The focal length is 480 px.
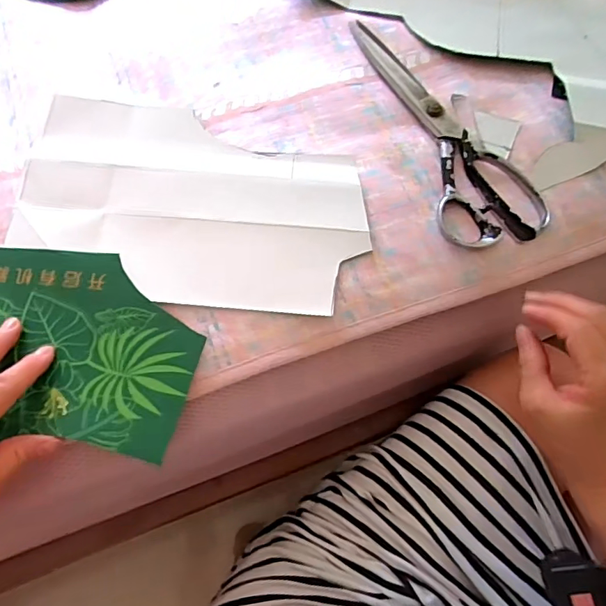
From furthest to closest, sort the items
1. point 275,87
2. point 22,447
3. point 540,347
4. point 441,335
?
1. point 275,87
2. point 441,335
3. point 540,347
4. point 22,447

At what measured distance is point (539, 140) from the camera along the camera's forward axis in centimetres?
42.7

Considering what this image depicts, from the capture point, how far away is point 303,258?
37.6cm

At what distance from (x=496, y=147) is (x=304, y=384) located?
0.269 meters

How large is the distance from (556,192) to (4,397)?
44.1 centimetres

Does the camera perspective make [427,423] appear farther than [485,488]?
Yes

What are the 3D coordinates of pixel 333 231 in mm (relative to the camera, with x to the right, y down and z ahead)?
(25, -57, 384)

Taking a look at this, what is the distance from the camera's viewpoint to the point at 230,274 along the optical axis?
37.3 centimetres

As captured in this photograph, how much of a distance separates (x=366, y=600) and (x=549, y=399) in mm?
204

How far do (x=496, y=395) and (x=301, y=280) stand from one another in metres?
0.200

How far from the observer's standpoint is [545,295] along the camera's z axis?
360mm

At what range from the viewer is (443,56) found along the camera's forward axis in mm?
468

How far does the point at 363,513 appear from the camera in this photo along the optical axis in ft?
1.300

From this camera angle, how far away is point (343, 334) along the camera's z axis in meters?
0.366

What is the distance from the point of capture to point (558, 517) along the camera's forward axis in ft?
1.257

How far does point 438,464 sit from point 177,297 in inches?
9.81

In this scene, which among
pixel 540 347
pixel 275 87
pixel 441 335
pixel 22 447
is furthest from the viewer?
pixel 275 87

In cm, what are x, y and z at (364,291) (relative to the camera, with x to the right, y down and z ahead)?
(4.7, -0.9, 37.1)

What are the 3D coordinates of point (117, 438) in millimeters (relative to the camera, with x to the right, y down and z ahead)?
(-127, 93, 330)

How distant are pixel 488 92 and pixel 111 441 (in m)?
0.442

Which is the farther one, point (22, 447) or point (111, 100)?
point (111, 100)

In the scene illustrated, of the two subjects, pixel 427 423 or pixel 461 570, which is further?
pixel 427 423

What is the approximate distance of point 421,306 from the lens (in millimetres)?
375
